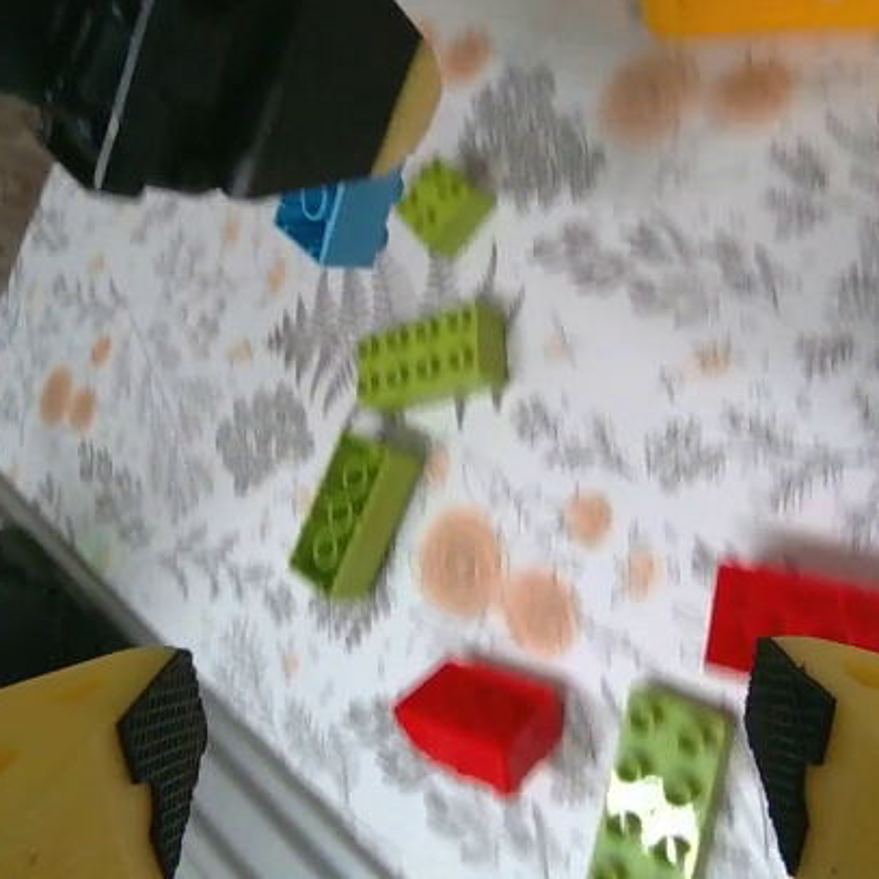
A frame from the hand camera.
Would a hand coming straight in from the left edge of the frame pass the long red plastic brick at pixel (756, 603)'s horizontal position before reaching the small square red plastic brick at pixel (480, 718)'s? -> no
To grab the small square red plastic brick at pixel (480, 718) from the side while staying clear of the long red plastic brick at pixel (756, 603), approach from its right or left side, camera's view? -> left
From the camera's view, which way, right or left, would the lime green eight-stud brick at pixel (677, 739) need to slide to meet the gripper? -> left
If the gripper pulled the lime green eight-stud brick at pixel (677, 739) sideways toward itself, which way would the lime green eight-stud brick at pixel (677, 739) slide, left or right, from the camera's view? -> left
